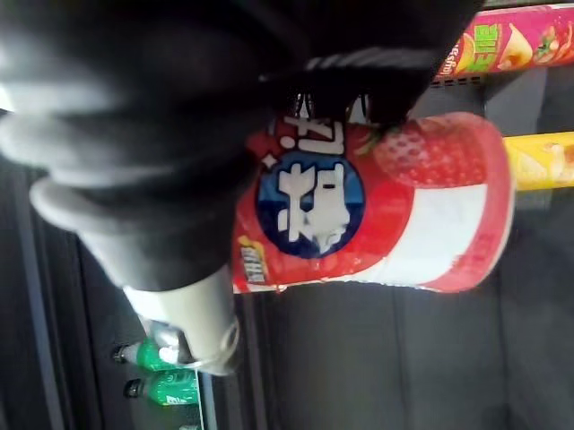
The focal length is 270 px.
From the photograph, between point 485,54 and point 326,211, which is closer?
point 326,211

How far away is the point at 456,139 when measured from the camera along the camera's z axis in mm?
87

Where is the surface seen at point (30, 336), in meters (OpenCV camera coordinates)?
(-0.398, 0.177, 0.429)

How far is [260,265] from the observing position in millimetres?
87

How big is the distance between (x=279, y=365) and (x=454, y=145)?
1.738 ft

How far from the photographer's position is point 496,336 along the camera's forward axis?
48.8 cm

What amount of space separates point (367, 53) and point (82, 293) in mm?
593

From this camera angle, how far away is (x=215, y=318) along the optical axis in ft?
0.257

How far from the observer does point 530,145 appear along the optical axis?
0.258 m

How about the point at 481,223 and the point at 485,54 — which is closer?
the point at 481,223

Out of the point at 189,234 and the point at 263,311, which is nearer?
the point at 189,234

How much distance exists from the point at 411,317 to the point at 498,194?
1.606 ft

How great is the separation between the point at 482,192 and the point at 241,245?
7.5 cm

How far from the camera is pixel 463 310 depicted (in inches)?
19.45

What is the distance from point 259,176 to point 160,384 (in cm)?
53.0

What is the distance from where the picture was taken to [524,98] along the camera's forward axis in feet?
1.361

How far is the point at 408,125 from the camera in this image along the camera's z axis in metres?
0.091

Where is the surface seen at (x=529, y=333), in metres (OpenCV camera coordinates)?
(0.403, 0.174, 0.432)

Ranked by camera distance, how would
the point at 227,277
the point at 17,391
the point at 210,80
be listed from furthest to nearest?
the point at 17,391
the point at 227,277
the point at 210,80

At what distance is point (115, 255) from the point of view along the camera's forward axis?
62 millimetres

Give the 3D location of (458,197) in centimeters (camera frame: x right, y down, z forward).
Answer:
(5.5, -0.9, 8.3)

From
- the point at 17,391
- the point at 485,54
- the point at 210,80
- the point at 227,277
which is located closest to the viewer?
the point at 210,80
